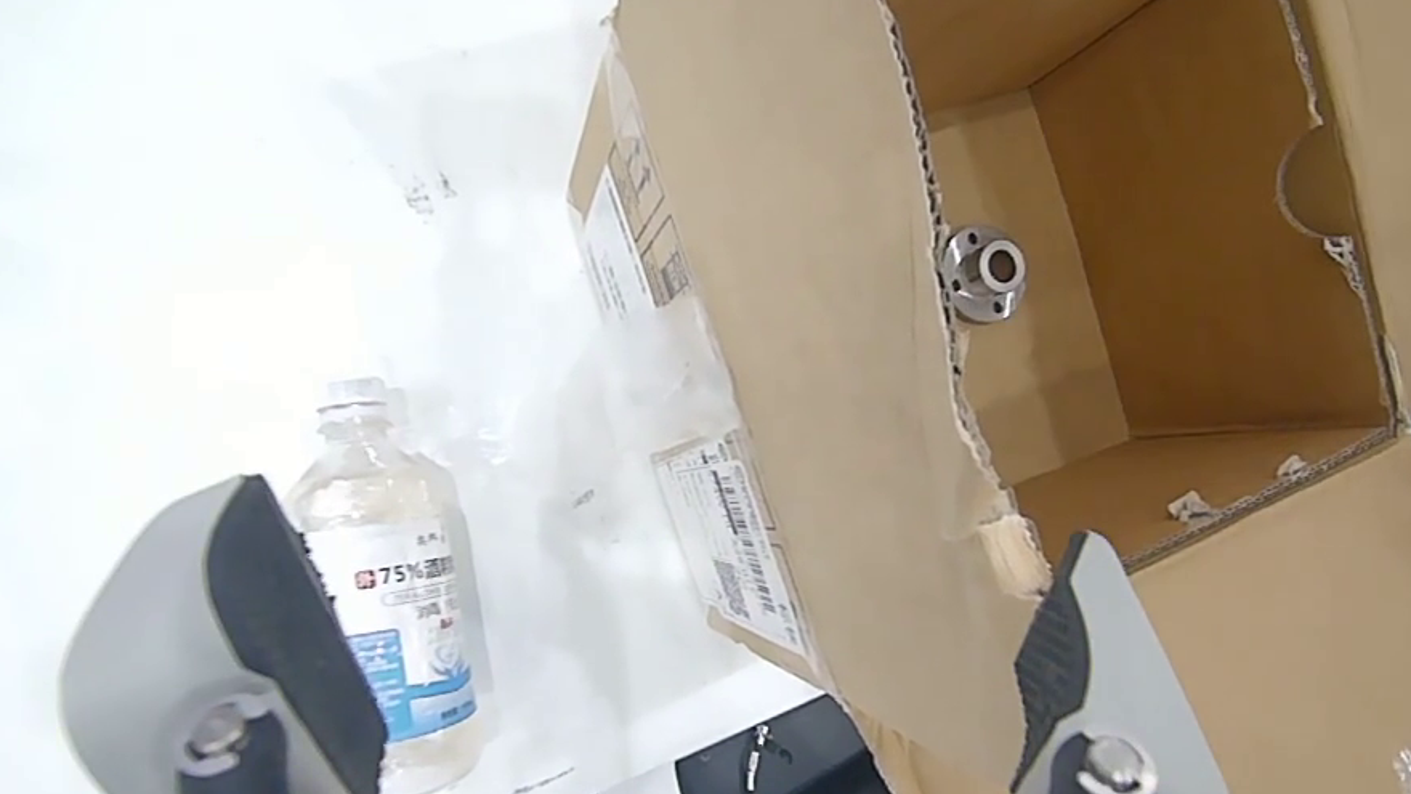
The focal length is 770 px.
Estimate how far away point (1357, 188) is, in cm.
31.7
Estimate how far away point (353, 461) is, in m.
0.33
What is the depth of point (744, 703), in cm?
41.8
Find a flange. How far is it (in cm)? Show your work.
Position in the image: (985, 273)
Endpoints: (982, 226), (982, 326)
Size in the image = 326 − 226 = 100 px
True size ≈ 5.6 cm
Distance = focal length × true size ÷ size in the image = 770 × 5.6 ÷ 100 = 43.1 cm
